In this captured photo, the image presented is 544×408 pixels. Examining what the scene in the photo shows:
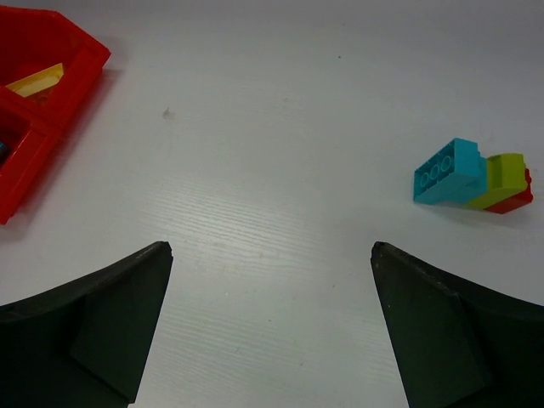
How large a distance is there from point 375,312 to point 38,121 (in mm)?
394

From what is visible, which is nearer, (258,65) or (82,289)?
(82,289)

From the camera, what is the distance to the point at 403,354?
0.113 meters

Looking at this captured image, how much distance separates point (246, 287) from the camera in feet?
0.990

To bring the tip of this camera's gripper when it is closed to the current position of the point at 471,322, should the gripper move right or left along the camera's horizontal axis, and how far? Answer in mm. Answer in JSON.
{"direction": "right", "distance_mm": 45}

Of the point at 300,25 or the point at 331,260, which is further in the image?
the point at 300,25

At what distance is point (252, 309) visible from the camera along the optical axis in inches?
11.56

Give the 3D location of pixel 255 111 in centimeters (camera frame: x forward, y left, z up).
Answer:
(37.7, 1.5, 10.2)

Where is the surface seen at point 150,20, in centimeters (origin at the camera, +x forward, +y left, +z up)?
(46.9, 16.7, 25.7)

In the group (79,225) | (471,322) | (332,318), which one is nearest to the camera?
(471,322)

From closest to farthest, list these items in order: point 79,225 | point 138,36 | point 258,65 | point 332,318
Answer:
point 332,318, point 79,225, point 258,65, point 138,36

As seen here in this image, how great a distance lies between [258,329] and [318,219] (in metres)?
0.112

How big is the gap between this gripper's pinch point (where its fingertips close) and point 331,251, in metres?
0.166

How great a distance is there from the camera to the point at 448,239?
29.1 cm

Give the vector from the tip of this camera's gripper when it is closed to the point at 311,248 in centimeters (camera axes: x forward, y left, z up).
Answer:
(15.8, -3.9, -2.1)

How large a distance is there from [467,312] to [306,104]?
1.064 feet

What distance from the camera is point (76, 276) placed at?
332 mm

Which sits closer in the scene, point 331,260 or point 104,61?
point 331,260

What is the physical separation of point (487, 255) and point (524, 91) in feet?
0.601

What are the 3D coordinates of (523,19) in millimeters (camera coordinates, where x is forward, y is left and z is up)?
(371, -284, 205)

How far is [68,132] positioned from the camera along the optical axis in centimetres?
40.9

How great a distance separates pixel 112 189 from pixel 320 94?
0.252 metres

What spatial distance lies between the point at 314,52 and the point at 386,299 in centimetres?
34.6

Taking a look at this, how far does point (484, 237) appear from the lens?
28.7 cm

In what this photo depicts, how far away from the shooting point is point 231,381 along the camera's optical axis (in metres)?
0.273

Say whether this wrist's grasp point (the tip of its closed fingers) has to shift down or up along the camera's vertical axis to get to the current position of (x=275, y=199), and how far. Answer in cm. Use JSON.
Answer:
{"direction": "up", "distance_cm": 2.4}

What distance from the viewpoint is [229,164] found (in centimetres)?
35.5
